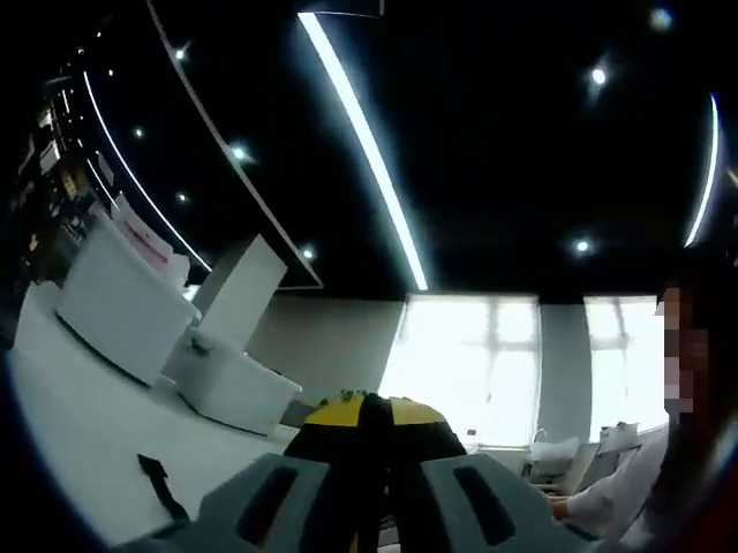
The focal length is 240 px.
The distance from the camera to pixel <331, 91> is 1.63 metres.
Relative to the camera, pixel <419, 257> sits at a depth of 2.50 metres.
The depth of pixel <383, 130> is 1.86 metres.
The distance between the lens and pixel <388, 188> is 1.88 metres.
The scene depth at pixel <280, 334> is 3.69 metres.
Of pixel <494, 339> and pixel <519, 448>, the camera is farther from pixel <494, 339>.
The 3D distance between pixel <419, 257> and pixel <388, 188> comes to 0.87 metres.
